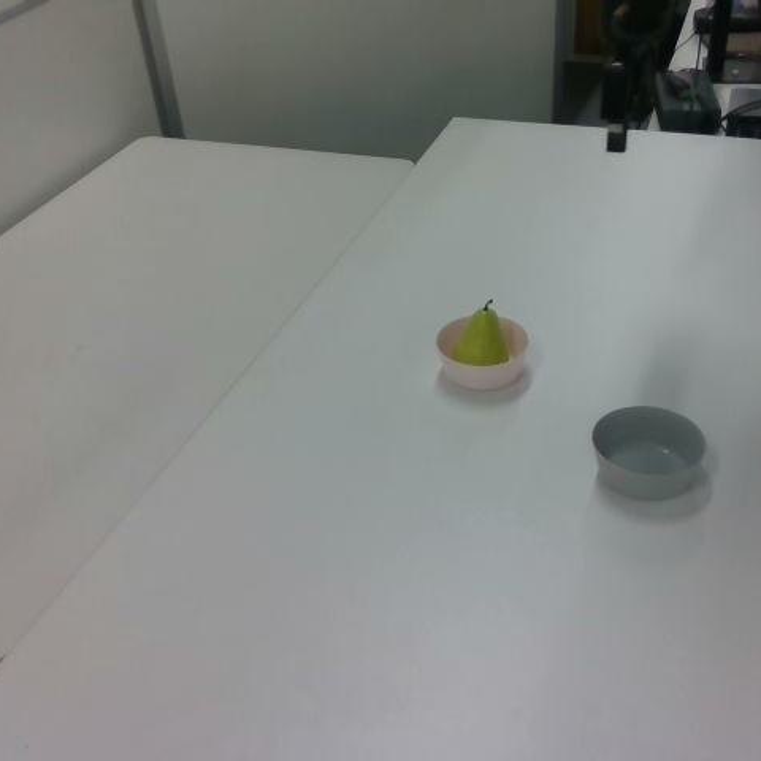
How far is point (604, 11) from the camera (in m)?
1.022
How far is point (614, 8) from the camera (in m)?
1.008
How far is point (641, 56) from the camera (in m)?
1.060
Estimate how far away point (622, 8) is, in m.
1.006
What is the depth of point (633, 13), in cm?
100.2
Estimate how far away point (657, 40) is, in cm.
102.3
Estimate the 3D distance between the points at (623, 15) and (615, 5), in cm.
1.3
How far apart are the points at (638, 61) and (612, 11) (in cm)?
6.5
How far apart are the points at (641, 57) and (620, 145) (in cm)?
9.6
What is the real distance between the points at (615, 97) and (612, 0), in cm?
9.8
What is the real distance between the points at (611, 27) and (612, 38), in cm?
1.1
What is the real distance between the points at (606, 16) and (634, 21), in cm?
3.2
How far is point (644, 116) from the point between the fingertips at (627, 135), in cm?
4.5
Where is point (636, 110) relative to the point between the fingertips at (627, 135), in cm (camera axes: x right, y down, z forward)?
1.7, -3.6, 2.2
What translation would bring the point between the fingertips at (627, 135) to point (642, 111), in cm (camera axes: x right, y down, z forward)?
2.4, -3.3, 2.0
